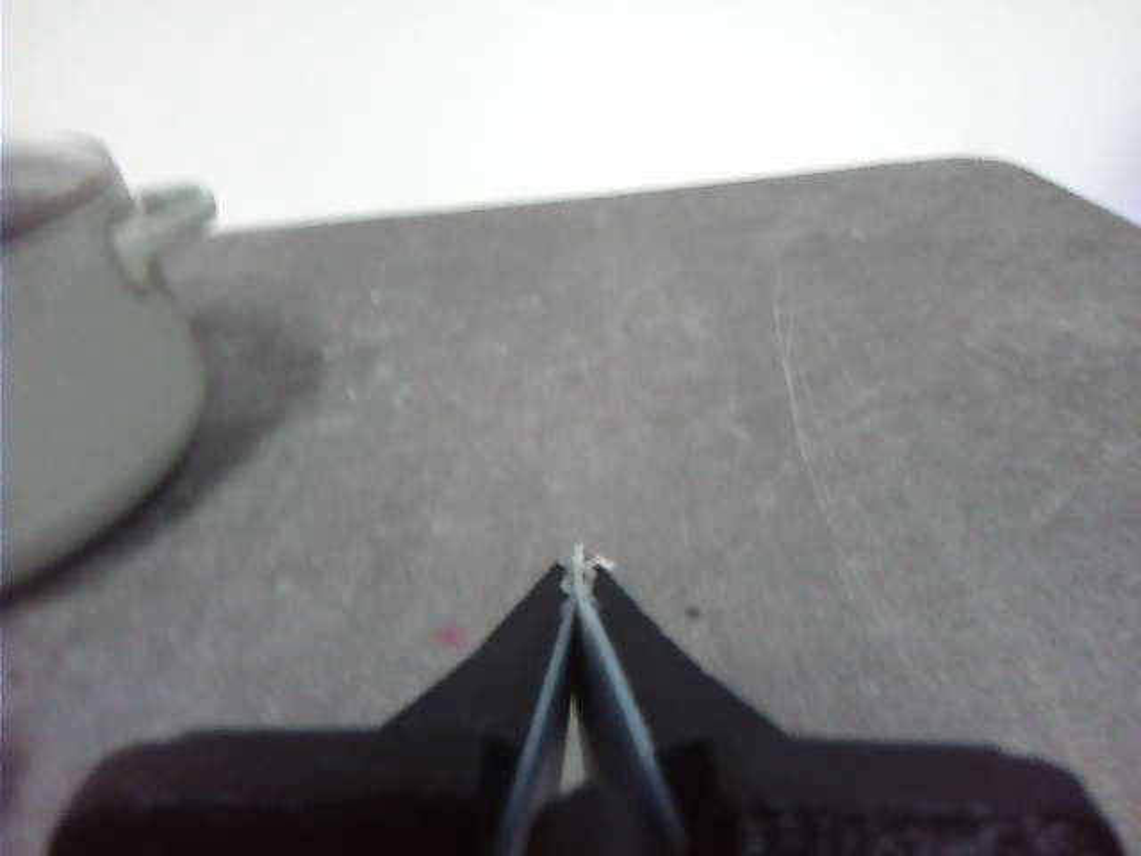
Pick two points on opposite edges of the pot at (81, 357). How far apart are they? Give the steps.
Physical size ≈ 16.8 cm
Edges: (106, 154), (106, 528)
Size in the image = 528 - 154 = 374 px
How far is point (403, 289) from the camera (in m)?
0.58
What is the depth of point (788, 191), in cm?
71.0
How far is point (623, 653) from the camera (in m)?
0.10
